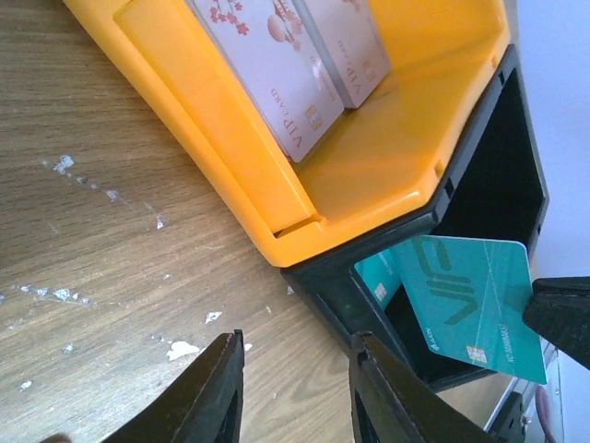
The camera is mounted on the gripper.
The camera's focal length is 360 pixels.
- depth at the point at 135,177: 14.0cm
- Distance (the point at 415,392, the point at 537,297): 9.7cm
- camera-to-point at 195,28 distance: 10.6cm
- more remote of the point at 209,129 and the point at 415,392: the point at 209,129
- the point at 58,330 depth estimate: 12.3cm
- the point at 135,177–the point at 58,330 distance: 6.1cm
